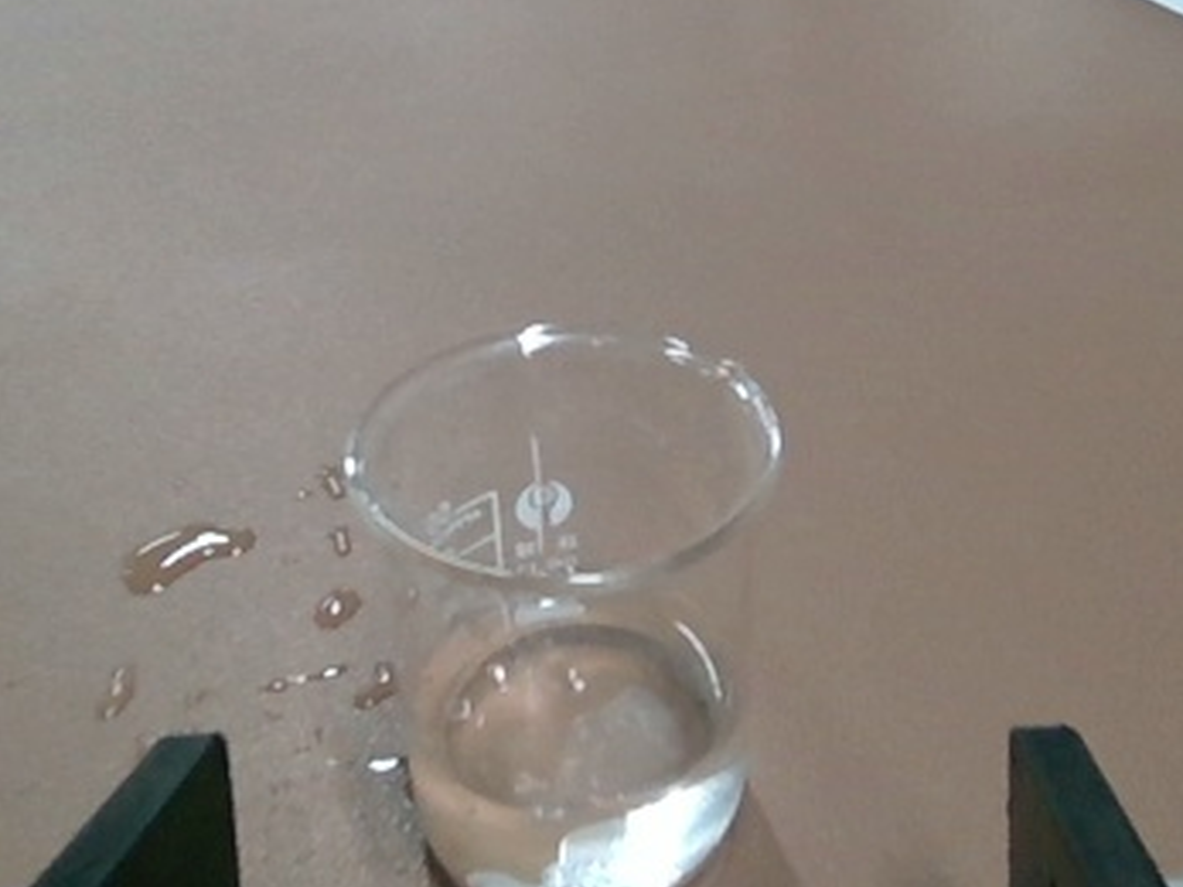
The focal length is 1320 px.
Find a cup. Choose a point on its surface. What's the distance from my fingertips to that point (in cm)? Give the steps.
Where the fingertips would meet: at (626, 745), depth: about 16.4 cm
Cup: at (557, 482), depth: about 23.0 cm
Forward = object depth - fingertip depth = 23.0 - 16.4 = 6.6 cm
Right of the fingertips: about -1.6 cm
Down from the fingertips: about -2.2 cm
Total distance = sqrt(forward^2 + right^2 + down^2) = sqrt(6.6^2 + (-1.6)^2 + (-2.2)^2) = 7.1 cm
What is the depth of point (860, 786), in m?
0.188
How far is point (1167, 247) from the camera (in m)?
0.326
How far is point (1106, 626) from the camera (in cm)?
21.5
